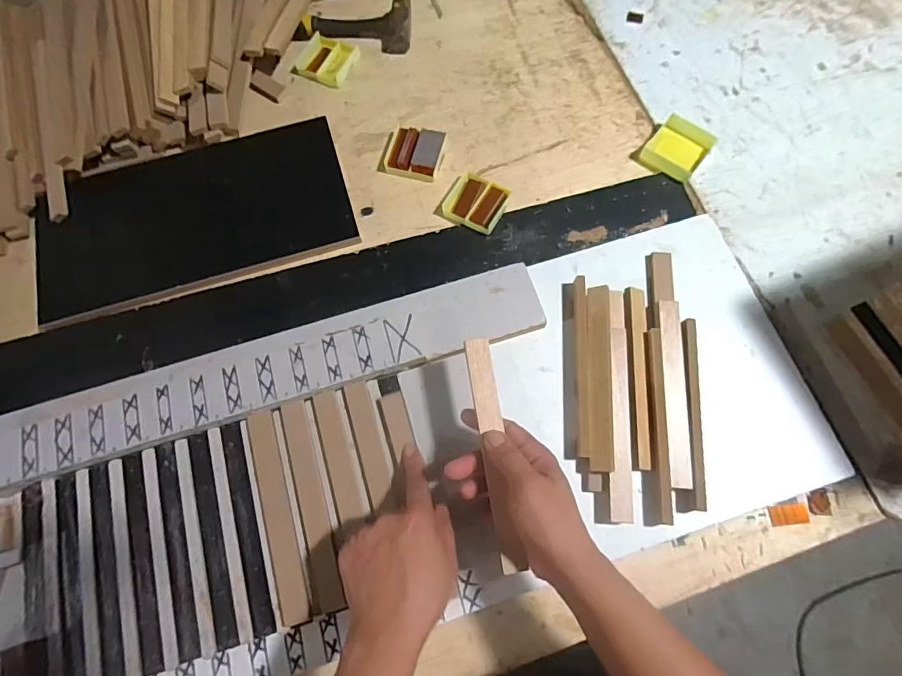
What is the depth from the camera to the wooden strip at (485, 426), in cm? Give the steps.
Edges: (476, 339), (515, 572)
True size across the view ≈ 19.0 cm
Size in pixels = √((515 - 476)² + (572 - 339)²) = 236 px
Focal length ≈ 450 px
Depth = focal length · true size / size in pixels = 450 · 19.0 / 236 = 36.2 cm
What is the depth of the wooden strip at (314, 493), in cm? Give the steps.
Edges: (292, 399), (330, 612)
True size across the view ≈ 19.5 cm
Size in pixels = √((330 - 292)² + (612 - 399)²) = 216 px
Depth = focal length · true size / size in pixels = 450 · 19.5 / 216 = 40.6 cm
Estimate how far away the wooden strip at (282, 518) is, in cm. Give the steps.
Edges: (259, 411), (298, 624)
True size across the view ≈ 19.6 cm
Size in pixels = √((298 - 259)² + (624 - 411)²) = 217 px
Depth = focal length · true size / size in pixels = 450 · 19.6 / 217 = 40.6 cm
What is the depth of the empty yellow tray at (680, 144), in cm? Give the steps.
Edges: (692, 123), (656, 172)
True size across the view ≈ 7.6 cm
Size in pixels = √((692 - 656)² + (172 - 123)²) = 61 px
Depth = focal length · true size / size in pixels = 450 · 7.6 / 61 = 56.1 cm
